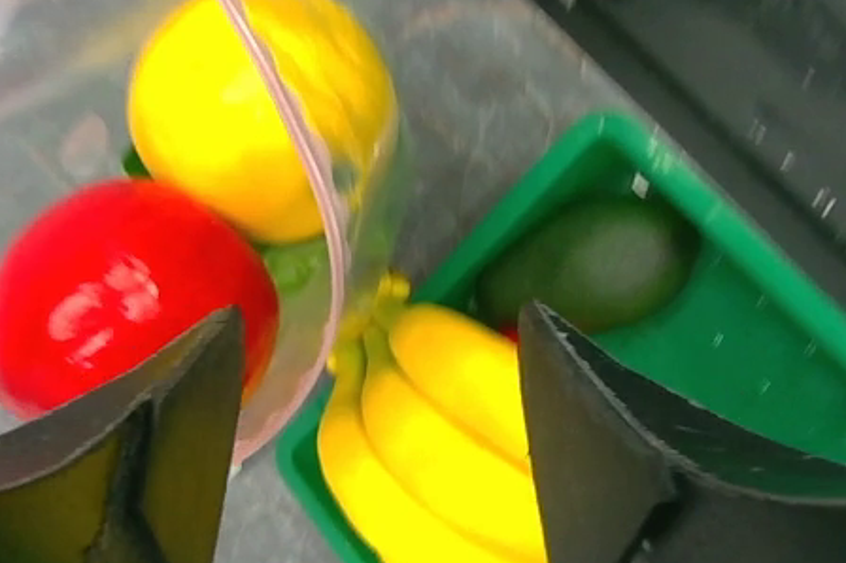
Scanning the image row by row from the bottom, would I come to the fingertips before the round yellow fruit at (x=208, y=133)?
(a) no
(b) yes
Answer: b
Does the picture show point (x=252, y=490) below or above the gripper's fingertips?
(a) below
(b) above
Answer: a
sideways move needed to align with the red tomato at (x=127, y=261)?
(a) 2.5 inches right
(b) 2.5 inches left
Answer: b
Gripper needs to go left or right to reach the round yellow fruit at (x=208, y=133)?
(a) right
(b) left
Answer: b
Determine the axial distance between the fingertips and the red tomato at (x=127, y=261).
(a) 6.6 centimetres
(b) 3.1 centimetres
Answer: b
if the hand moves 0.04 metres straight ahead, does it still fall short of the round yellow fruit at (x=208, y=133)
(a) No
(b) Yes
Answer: b
